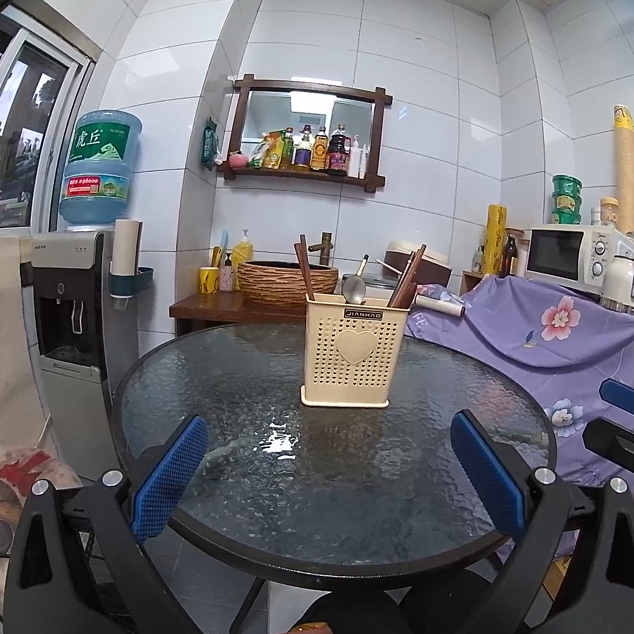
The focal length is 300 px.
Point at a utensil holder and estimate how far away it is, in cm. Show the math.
Position in the image: (354, 343)
Edge pixels: (305, 349), (398, 354)
Apparent size = sqrt((398 - 305)^2 + (354 - 349)^2) = 93 px
Actual size: about 13.3 cm
Distance from the camera = focal length * actual size / apparent size = 300 * 13.3 / 93 = 42.9 cm
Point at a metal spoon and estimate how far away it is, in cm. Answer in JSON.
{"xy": [354, 287], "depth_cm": 42.6}
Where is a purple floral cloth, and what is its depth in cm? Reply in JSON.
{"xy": [551, 339], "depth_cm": 78.9}
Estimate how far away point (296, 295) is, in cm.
101.4
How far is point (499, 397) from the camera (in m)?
0.511
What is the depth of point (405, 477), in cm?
30.0
